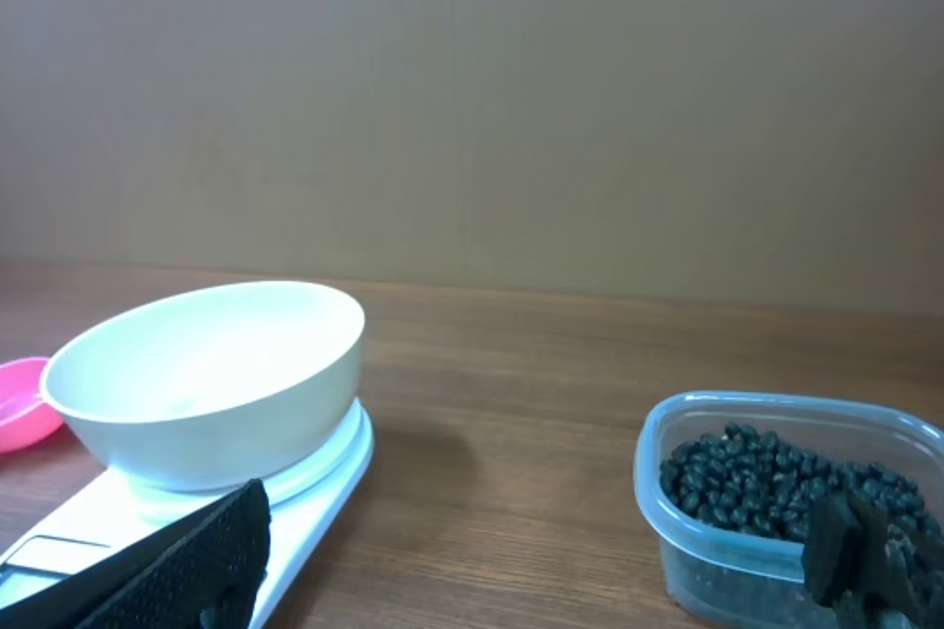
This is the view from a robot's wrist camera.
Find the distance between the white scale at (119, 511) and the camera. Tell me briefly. Looks like 317 millimeters.
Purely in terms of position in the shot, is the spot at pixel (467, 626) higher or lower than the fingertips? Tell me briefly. In the shot, the spot at pixel (467, 626) appears lower than the fingertips.
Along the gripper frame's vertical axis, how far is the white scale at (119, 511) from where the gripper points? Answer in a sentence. The gripper should go 163 millimeters down.
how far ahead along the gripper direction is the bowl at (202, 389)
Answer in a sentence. The bowl at (202, 389) is 257 millimeters ahead.
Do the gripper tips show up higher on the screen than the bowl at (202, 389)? No.
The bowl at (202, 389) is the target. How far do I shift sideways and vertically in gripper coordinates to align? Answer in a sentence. You'd move 237 millimeters to the left and 140 millimeters down.
